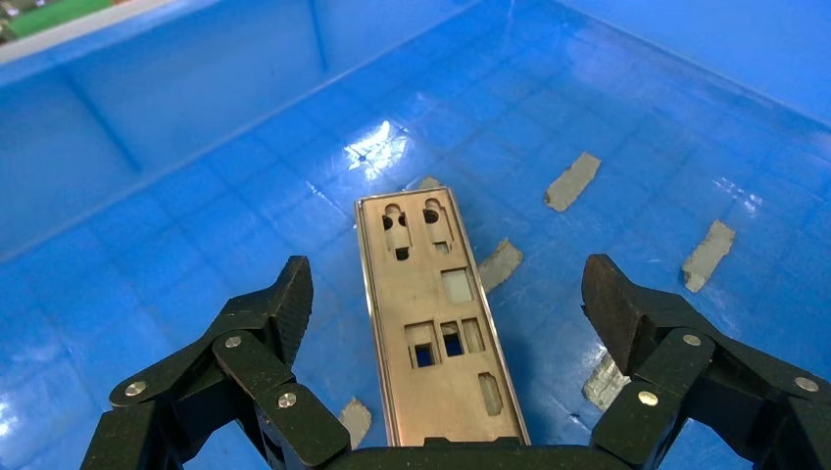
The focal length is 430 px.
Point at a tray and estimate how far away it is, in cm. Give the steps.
Pixel: (437, 324)
Opposite edges: (373, 332), (490, 313)
Size in the image = sqrt((490 - 373)**2 + (332 - 313)**2) = 119 px
True size ~ 4.7 cm
Depth = focal length * true size / size in the image = 430 * 4.7 / 119 = 17.0 cm
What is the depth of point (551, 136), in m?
0.26
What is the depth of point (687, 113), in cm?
26.8
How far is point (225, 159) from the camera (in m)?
0.25
